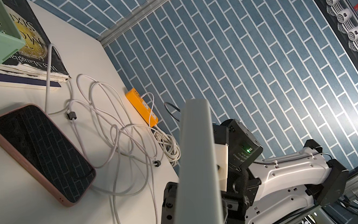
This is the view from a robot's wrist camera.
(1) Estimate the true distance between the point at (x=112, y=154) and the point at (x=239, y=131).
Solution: 0.285 m.
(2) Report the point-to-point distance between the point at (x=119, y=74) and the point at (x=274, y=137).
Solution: 0.682 m.
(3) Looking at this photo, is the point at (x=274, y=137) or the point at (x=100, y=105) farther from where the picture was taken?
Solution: The point at (x=274, y=137).
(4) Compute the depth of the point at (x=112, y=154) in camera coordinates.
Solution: 0.420 m.
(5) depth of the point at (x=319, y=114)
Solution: 0.657 m.
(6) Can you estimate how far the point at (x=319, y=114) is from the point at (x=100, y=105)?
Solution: 0.770 m.
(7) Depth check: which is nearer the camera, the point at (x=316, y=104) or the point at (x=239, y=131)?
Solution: The point at (x=239, y=131).
